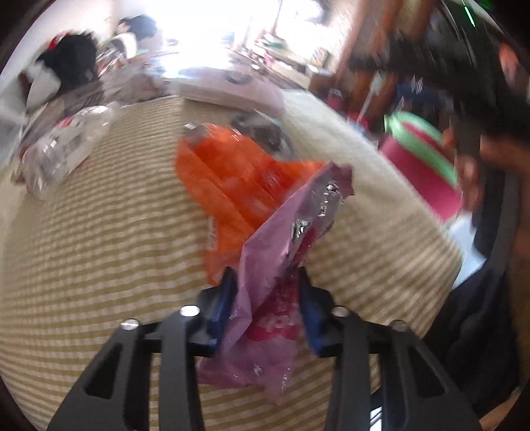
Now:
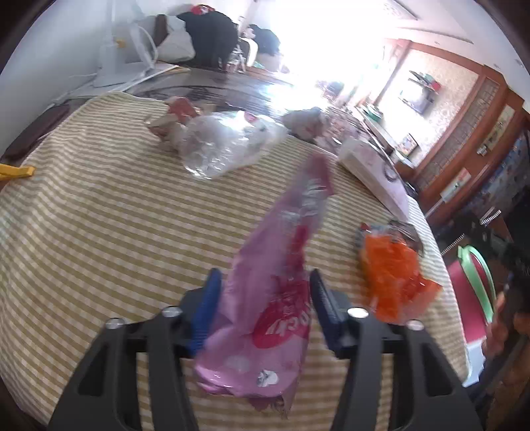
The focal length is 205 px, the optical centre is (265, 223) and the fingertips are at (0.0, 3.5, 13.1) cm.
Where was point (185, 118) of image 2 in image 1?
[24, 160]
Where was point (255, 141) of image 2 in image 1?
[69, 139]
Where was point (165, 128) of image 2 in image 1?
[22, 176]
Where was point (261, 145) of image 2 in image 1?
[80, 137]
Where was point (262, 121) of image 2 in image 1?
[77, 117]
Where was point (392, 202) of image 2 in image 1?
[252, 103]
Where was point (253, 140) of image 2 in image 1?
[66, 140]
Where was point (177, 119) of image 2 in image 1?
[24, 163]
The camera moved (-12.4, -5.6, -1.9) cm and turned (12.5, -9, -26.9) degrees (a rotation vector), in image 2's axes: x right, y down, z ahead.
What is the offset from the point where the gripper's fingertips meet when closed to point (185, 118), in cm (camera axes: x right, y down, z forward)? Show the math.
Same point in image 1: (24, 160)
Lens distortion: too large to triangulate
Estimated depth ≈ 19.8 cm
Right of the camera ≈ -9.1 cm
Down from the camera ≈ -12.0 cm
Offset = (right, down, depth) - fingertips = (-9.1, -12.0, 19.8) - (0.0, 3.5, 13.1) = (-9.1, -15.5, 6.7) cm
Between the fingers? no
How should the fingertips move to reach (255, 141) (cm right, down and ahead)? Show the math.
Same point in image 1: (69, 139)
Lens distortion: too large to triangulate
Estimated depth ≈ 21.2 cm
Right of the camera ≈ -1.1 cm
Down from the camera ≈ -9.0 cm
Offset = (right, down, depth) - fingertips = (-1.1, -9.0, 21.2) - (0.0, 3.5, 13.1) = (-1.1, -12.5, 8.1) cm
Between the fingers? no
